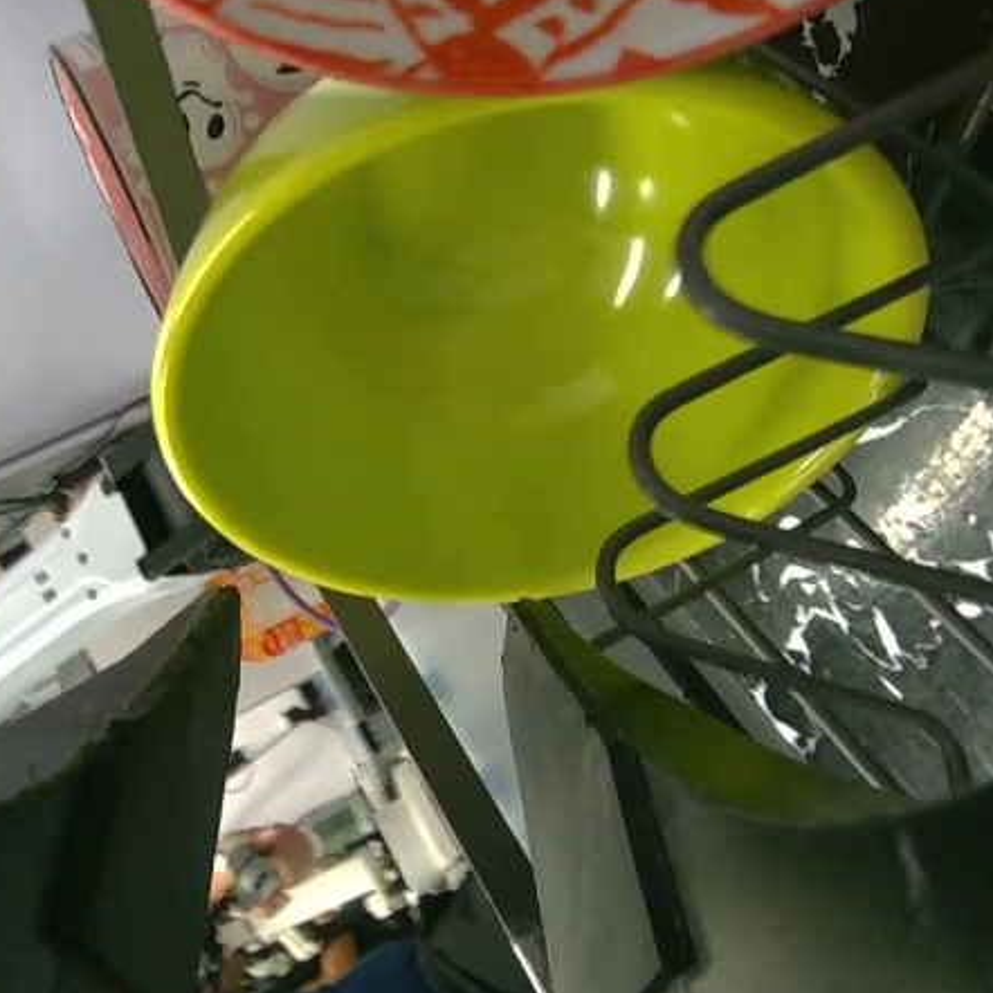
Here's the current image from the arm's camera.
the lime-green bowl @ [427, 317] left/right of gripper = Right
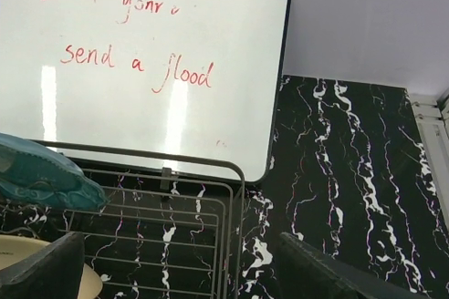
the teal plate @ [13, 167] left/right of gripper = Left
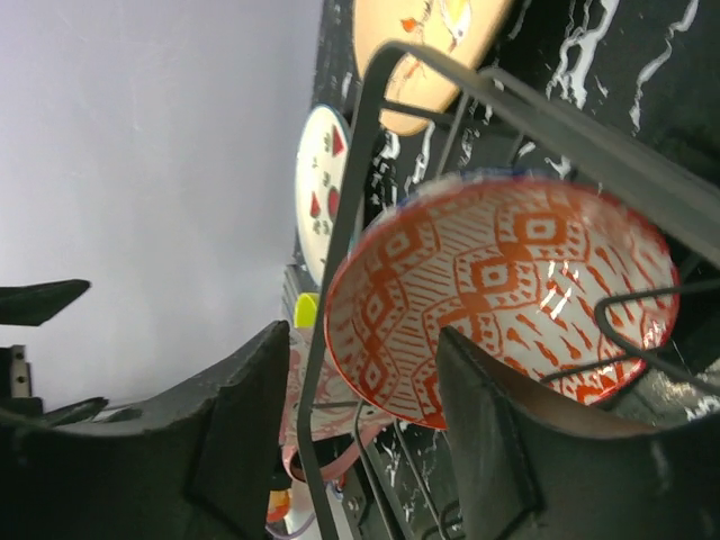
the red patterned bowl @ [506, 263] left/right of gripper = Right
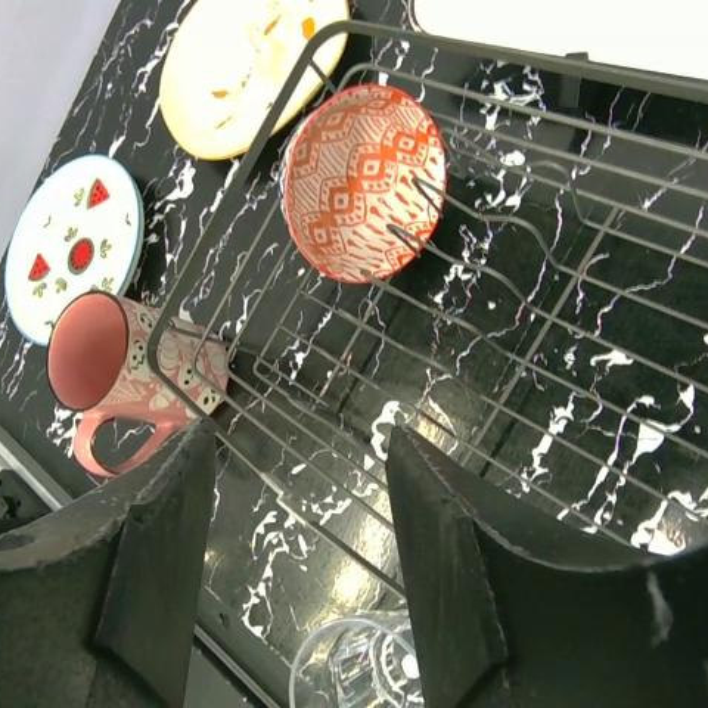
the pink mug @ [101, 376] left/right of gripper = Left
